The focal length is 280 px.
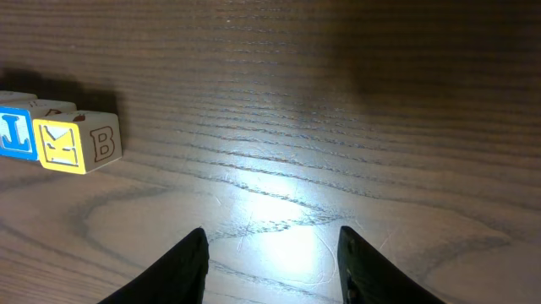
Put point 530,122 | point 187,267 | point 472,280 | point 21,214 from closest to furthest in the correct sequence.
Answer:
point 187,267 → point 530,122 → point 472,280 → point 21,214

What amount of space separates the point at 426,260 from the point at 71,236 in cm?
25.0

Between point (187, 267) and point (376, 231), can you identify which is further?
point (376, 231)

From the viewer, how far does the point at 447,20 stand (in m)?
0.12

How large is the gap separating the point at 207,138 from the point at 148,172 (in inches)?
1.97

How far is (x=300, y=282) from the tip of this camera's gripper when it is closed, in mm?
100

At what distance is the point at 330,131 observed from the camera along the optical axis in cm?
14.7

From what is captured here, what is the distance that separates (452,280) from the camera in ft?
0.51

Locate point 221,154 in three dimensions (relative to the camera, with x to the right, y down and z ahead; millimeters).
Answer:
(-28, 2, 164)

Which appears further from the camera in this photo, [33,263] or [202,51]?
[33,263]

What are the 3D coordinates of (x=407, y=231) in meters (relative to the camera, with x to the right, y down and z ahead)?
(0.078, 0.046, 0.154)

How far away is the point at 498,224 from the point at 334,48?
0.12 meters

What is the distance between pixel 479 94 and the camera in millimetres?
127

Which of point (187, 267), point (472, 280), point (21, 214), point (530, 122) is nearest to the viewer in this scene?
point (187, 267)

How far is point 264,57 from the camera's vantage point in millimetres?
143

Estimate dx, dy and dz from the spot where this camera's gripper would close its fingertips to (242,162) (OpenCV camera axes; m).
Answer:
(-0.015, -0.028, 0.068)

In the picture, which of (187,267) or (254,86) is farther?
(254,86)

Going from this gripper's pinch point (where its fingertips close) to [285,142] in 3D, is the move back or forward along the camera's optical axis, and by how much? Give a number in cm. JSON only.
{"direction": "forward", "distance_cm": 5.9}

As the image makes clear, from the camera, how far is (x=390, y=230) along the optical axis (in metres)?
0.15

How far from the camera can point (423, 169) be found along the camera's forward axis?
5.59 inches

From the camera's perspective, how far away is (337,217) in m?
0.16

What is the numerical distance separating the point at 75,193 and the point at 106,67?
9.9 cm

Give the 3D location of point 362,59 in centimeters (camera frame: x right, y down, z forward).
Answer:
(4.6, -4.5, 13.3)

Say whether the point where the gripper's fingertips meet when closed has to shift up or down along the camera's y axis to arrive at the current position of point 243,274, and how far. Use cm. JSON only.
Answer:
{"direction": "down", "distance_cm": 4.9}

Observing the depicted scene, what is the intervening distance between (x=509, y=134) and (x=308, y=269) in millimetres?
130

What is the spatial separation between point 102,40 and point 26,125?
6.3 centimetres

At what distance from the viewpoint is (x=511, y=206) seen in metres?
0.14
